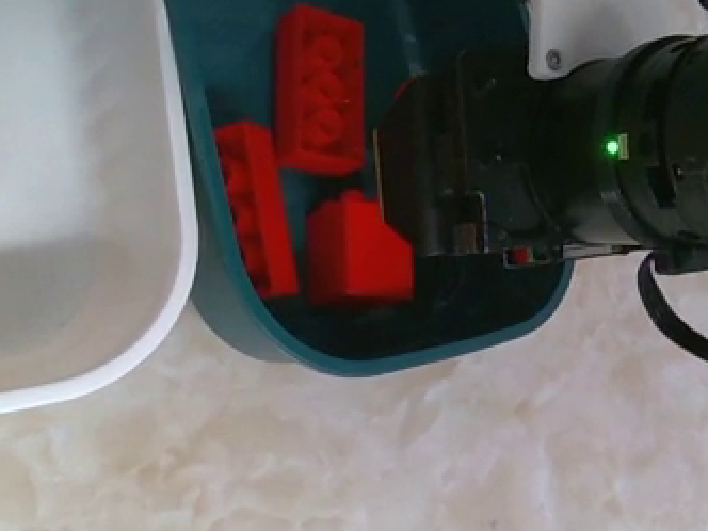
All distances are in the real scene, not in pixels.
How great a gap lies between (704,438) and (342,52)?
30.6 centimetres

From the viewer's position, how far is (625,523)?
428mm

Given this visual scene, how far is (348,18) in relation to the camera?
1.289 feet

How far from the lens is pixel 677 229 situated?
211 millimetres

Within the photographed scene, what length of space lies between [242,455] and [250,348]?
4.5cm

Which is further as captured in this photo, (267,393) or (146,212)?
(267,393)

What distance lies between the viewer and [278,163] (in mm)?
349

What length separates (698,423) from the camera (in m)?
0.47

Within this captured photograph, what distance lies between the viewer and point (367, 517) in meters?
0.35

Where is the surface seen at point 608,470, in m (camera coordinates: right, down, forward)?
(0.134, 0.108, 0.429)

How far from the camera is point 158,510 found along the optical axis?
30.8 cm

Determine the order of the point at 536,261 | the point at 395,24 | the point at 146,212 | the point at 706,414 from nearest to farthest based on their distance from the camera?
1. the point at 536,261
2. the point at 146,212
3. the point at 395,24
4. the point at 706,414

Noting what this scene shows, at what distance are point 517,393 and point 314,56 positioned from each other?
0.18m

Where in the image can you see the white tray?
(71, 352)

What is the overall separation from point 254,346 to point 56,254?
0.08 m

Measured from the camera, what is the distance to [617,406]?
1.444 feet

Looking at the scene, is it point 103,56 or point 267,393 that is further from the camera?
point 267,393

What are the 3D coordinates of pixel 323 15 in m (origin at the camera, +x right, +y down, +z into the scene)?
(-0.012, -0.103, 0.352)
